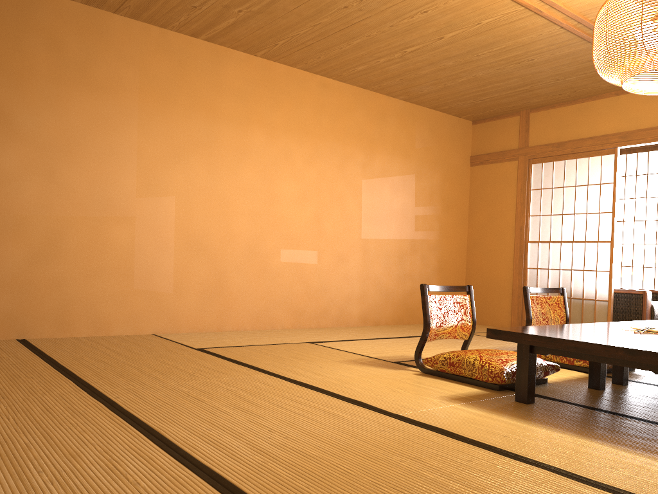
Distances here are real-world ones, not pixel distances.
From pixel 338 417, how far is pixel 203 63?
3593mm

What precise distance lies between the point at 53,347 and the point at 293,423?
7.44ft

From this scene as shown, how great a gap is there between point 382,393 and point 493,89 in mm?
4065

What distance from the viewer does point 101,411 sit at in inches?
91.0

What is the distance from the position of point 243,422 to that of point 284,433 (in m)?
0.20

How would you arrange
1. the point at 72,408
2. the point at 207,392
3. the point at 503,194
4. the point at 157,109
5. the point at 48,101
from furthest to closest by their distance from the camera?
1. the point at 503,194
2. the point at 157,109
3. the point at 48,101
4. the point at 207,392
5. the point at 72,408

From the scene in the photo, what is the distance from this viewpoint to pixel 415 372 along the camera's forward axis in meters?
3.50

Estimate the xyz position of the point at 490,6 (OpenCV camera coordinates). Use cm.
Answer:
(114, -177, 401)

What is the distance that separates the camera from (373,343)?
15.6 feet

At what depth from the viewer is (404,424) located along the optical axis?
231 cm

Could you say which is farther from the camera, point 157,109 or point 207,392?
point 157,109

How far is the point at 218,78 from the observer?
16.3ft

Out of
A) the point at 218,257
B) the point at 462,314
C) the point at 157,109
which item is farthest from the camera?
the point at 218,257

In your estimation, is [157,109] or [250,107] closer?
[157,109]

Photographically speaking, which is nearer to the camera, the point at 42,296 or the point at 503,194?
the point at 42,296

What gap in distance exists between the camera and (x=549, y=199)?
9.80m

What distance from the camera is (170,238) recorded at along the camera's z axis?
186 inches

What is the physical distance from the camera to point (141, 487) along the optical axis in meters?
1.56

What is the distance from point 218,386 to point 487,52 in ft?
12.0

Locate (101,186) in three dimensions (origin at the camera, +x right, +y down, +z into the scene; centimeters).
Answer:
(-175, -55, 438)

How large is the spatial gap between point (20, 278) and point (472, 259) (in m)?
4.94

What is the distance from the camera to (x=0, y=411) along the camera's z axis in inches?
88.0

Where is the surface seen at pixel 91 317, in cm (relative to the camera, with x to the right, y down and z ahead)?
(-182, 45, 436)
